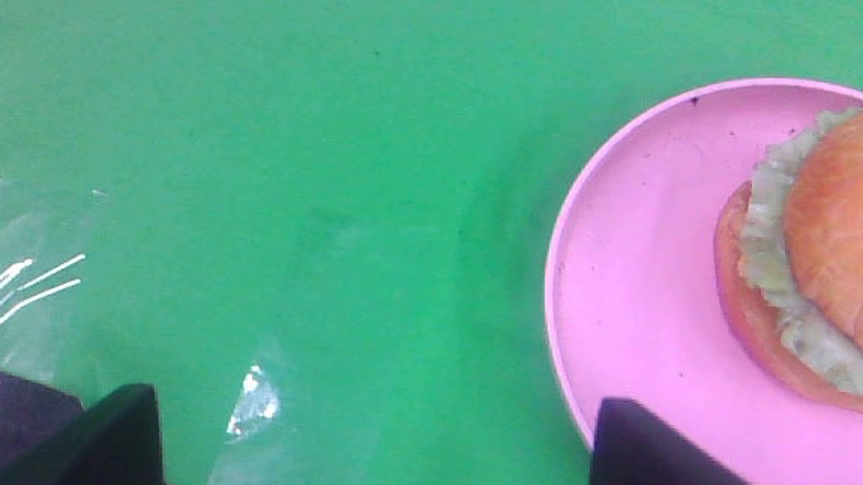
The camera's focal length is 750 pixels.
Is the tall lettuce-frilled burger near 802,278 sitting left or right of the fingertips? right
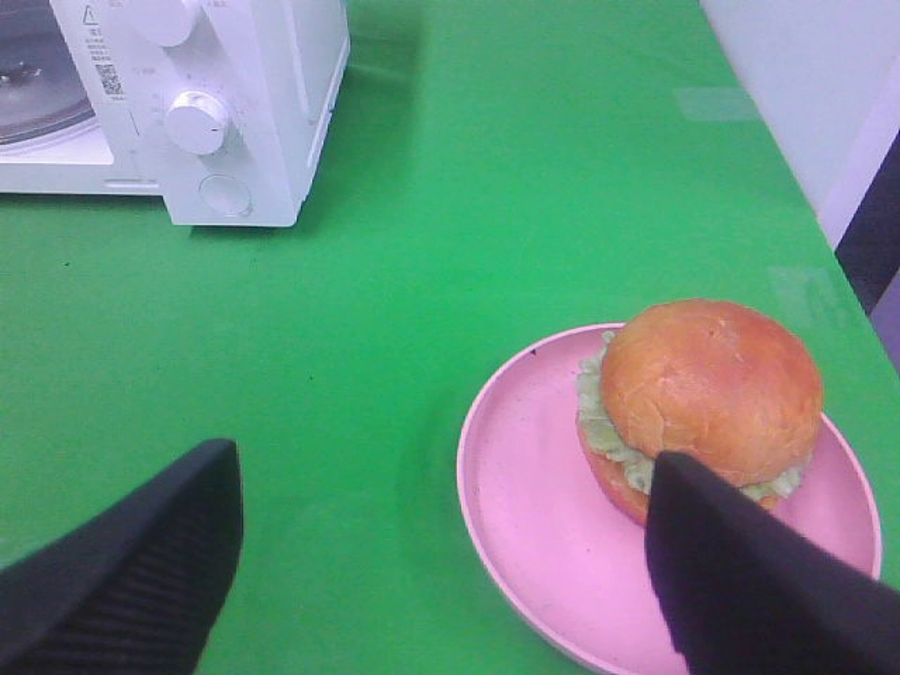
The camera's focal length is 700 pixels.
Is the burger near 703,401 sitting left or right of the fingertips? right
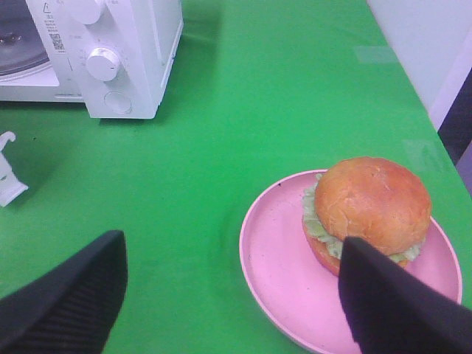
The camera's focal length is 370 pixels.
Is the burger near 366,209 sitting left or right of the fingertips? right
